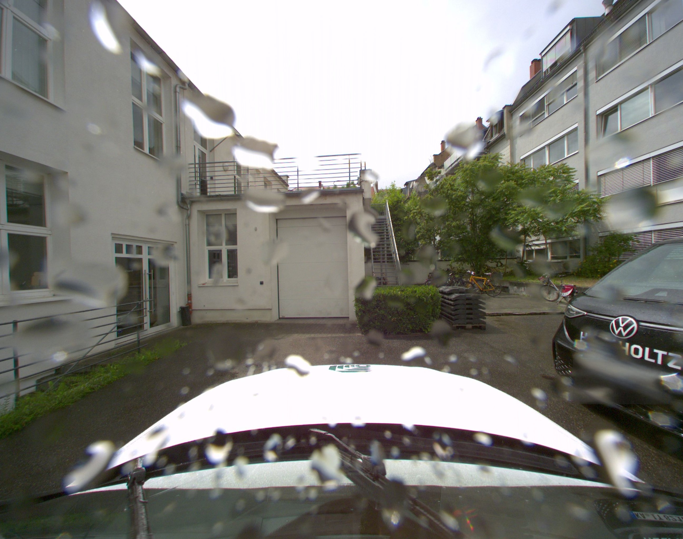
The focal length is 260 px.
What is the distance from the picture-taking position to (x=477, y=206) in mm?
13841

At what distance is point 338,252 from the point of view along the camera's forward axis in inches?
341

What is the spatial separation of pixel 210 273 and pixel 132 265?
2.47 meters

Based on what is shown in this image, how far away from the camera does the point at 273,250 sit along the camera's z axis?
8434 millimetres

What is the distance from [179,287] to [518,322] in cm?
978

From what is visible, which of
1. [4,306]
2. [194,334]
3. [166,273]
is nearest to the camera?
[4,306]

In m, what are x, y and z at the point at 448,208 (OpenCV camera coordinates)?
(5.95, -3.45, 14.89)

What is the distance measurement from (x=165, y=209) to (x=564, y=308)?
30.7ft

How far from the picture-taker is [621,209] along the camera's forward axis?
39.7 feet

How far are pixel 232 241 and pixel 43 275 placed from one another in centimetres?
605

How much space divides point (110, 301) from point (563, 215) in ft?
51.2

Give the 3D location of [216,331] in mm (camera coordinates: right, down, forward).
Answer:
(-4005, 1941, 7903)

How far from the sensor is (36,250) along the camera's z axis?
18.8ft

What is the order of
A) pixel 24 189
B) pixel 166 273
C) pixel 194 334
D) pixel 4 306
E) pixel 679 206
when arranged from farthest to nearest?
1. pixel 679 206
2. pixel 166 273
3. pixel 194 334
4. pixel 24 189
5. pixel 4 306

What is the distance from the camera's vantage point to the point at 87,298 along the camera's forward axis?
5.27 m

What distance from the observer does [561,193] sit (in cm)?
1135

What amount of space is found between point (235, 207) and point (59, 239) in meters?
4.00

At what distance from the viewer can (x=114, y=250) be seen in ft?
19.6

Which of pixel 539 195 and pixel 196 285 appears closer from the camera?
pixel 196 285

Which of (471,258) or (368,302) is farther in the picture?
(471,258)

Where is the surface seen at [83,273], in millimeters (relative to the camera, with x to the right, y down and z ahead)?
(-5376, 113, 5237)

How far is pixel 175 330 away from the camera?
7.55 m

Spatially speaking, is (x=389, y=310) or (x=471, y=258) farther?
(x=471, y=258)
